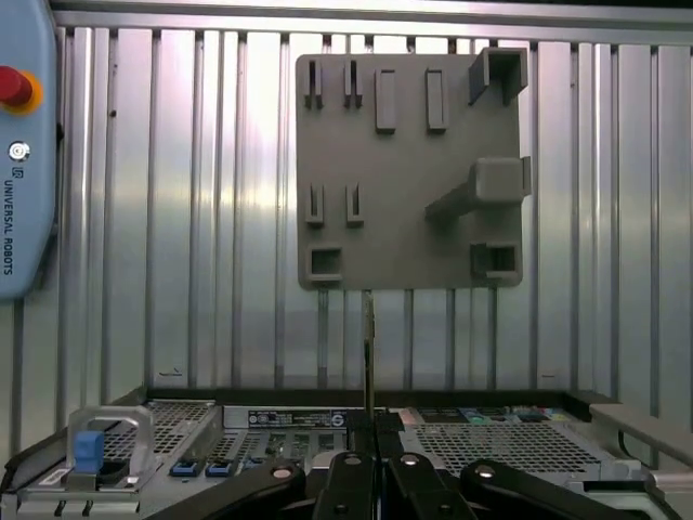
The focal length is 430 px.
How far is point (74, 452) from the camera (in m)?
0.229
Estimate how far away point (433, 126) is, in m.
0.385
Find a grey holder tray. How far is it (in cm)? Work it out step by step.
Location: (413, 176)
Edges: (410, 55), (415, 287)
Size in the image = √((415 − 410)² + (287 − 55)²) = 232 px
Real size ≈ 21.5 cm
Distance from the camera = focal length × real size / size in the image = 430 × 21.5 / 232 = 39.8 cm
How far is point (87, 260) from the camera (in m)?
0.391
